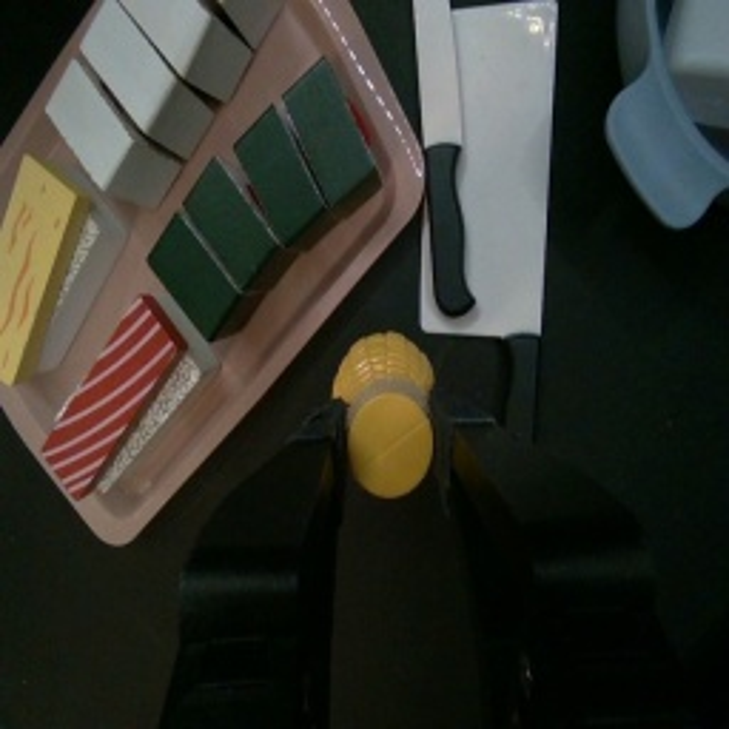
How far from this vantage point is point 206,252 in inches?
8.16

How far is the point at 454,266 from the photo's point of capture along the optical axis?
0.211m

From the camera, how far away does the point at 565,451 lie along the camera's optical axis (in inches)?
8.60

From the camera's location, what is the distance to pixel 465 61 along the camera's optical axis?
0.209 m

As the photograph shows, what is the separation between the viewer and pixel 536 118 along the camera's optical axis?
20.7 cm

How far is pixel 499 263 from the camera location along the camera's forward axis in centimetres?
21.4

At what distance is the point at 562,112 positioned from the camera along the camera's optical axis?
20.6cm

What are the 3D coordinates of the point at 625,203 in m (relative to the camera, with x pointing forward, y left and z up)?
(0.205, -0.120, 0.055)

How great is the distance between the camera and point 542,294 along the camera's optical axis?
21.3cm

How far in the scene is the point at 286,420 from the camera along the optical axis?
24.8 cm
